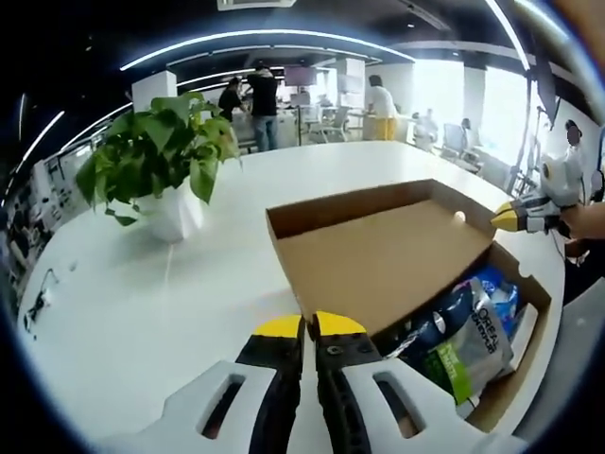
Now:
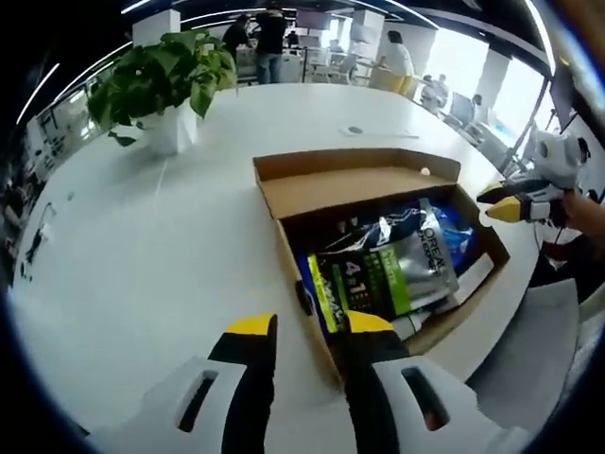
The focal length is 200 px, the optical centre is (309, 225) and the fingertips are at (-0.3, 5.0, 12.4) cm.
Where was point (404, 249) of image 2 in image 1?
[460, 339]
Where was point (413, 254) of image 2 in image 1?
[469, 341]
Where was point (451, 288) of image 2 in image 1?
[506, 357]
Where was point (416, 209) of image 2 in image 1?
[467, 292]
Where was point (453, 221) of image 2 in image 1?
[498, 286]
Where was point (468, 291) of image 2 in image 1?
[521, 352]
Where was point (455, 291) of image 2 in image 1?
[510, 360]
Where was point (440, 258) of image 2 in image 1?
[494, 335]
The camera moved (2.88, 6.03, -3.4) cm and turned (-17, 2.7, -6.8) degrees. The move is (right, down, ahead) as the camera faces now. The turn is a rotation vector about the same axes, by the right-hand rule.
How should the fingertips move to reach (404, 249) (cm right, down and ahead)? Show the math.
In image 1: (460, 339)
Lens distortion: too large to triangulate
Depth by eye ≈ 20.2 cm
Right of the camera ≈ 10.4 cm
Down from the camera ≈ 2.6 cm
Offset = (right, down, depth) − fingertips = (10.4, 2.6, 20.2) − (-0.3, 5.0, 12.4) = (10.7, -2.4, 7.8) cm
If I closed now, would that point be between the fingertips? no
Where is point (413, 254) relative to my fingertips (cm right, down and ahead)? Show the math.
In image 1: (469, 341)
Lens distortion: too large to triangulate
Depth by eye ≈ 19.8 cm
Right of the camera ≈ 11.4 cm
Down from the camera ≈ 3.2 cm
Offset = (right, down, depth) − fingertips = (11.4, 3.2, 19.8) − (-0.3, 5.0, 12.4) = (11.7, -1.8, 7.4) cm
If I closed now, would that point be between the fingertips? no
